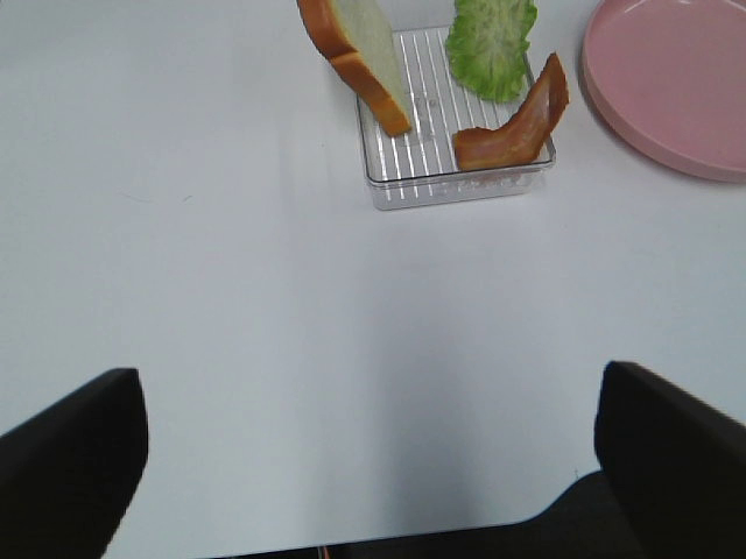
(1) For the shortest reach from an image edge to the bacon at (x=514, y=144), should the arm enter from the left or right edge?
Solution: Right.
(2) Pushing it away from the image centre, which direction does the bacon at (x=514, y=144) go: left or right?
Solution: Right.
